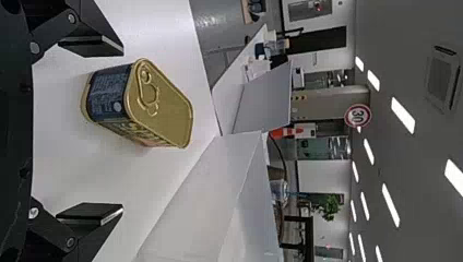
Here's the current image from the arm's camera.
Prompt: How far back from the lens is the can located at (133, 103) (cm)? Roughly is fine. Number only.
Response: 18

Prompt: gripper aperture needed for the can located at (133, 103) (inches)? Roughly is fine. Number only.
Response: 3

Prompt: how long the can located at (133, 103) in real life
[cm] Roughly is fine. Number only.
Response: 11

